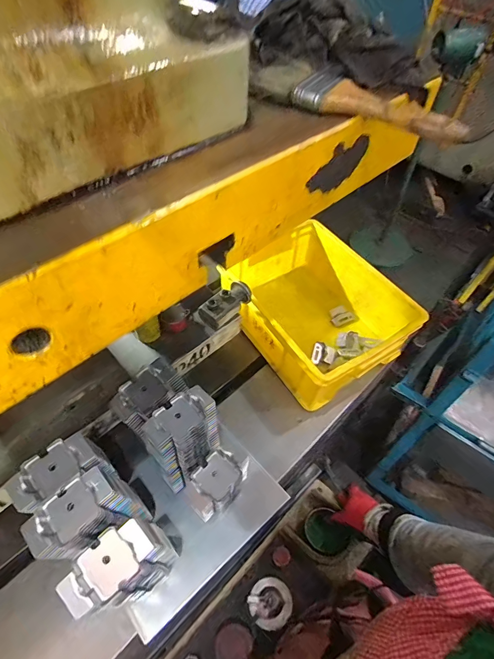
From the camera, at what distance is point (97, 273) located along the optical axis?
8.85 inches

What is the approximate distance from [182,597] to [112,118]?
0.567 metres

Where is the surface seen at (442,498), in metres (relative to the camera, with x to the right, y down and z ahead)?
(0.721, 0.621, 1.333)

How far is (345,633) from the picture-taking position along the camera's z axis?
15.78 inches

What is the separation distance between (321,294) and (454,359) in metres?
0.773

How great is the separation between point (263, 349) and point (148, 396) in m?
0.301

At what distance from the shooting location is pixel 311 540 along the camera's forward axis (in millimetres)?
625

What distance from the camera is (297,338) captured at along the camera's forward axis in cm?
78.3

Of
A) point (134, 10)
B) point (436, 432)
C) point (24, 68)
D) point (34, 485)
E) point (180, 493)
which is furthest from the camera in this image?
point (436, 432)

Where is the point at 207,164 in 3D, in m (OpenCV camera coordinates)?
(-0.034, -0.141, 0.310)

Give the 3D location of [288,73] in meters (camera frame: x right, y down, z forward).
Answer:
(0.041, -0.249, 0.353)

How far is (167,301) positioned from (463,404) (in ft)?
3.247

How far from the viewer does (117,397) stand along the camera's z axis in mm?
467

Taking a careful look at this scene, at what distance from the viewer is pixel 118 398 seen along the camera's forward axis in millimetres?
467

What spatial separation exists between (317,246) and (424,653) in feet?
2.491

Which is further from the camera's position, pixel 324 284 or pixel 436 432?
pixel 436 432

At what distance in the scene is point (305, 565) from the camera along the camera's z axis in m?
0.624

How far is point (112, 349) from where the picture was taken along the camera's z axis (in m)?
0.574

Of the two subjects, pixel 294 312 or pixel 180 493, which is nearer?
pixel 180 493

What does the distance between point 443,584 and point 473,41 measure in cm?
241.1

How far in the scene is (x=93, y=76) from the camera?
210 mm

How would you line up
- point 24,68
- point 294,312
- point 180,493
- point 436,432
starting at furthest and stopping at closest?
point 436,432, point 294,312, point 180,493, point 24,68

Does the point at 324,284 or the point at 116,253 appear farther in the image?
the point at 324,284
